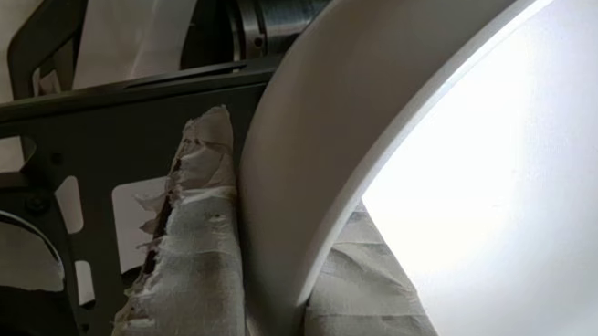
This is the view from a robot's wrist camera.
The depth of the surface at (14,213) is 25.2 cm.
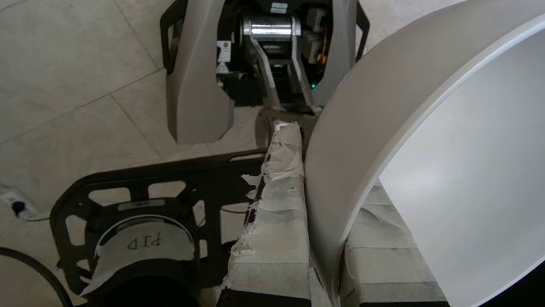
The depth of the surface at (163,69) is 118.0 cm.
